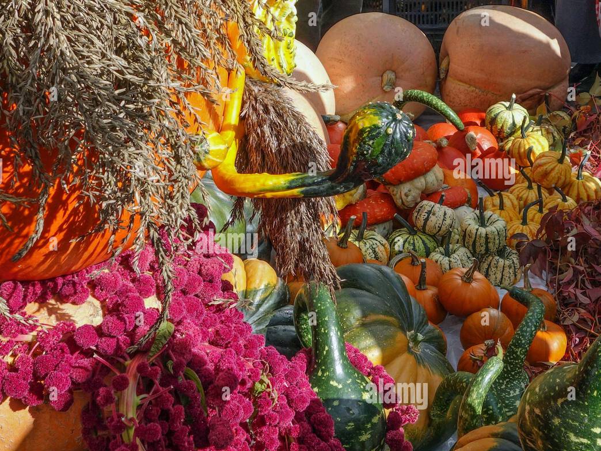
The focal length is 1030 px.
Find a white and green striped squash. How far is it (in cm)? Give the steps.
Position in the image: (483, 231)
Endpoints: (482, 256), (483, 200)
Size in the image = √((483 − 482)² + (256 − 200)²) = 56 px
Real size ≈ 11.0 cm
Distance = focal length × real size / size in the image = 1030 × 11.0 / 56 = 202.3 cm
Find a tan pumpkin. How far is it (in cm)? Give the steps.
Position in the image: (501, 59)
Endpoints: (440, 60), (569, 56)
Size in the image = √((569 − 440)² + (60 − 56)²) = 129 px
Real size ≈ 31.9 cm
Distance = focal length × real size / size in the image = 1030 × 31.9 / 129 = 254.7 cm
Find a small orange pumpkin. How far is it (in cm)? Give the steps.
Position in the image: (428, 296)
Endpoints: (419, 260), (438, 323)
Size in the image = √((438 − 419)² + (323 − 260)²) = 66 px
Real size ≈ 12.1 cm
Distance = focal length × real size / size in the image = 1030 × 12.1 / 66 = 188.8 cm
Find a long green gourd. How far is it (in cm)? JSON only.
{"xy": [341, 379], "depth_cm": 120.6}
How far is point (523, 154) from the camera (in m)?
2.284
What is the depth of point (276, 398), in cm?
108.7
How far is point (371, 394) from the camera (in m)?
1.215
